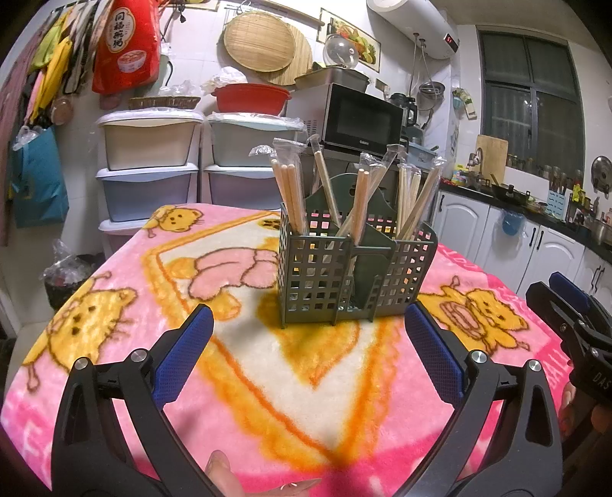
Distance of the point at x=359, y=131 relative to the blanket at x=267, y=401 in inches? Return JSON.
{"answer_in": 38.2}
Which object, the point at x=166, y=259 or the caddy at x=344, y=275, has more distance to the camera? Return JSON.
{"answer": "point at x=166, y=259"}
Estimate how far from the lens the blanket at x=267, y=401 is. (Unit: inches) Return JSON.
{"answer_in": 6.1}
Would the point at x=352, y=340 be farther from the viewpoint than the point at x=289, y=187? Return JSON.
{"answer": true}
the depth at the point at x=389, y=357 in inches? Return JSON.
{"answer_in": 8.4}
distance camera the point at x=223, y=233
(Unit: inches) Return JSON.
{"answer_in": 19.0}
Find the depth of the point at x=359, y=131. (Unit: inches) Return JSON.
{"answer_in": 34.8}
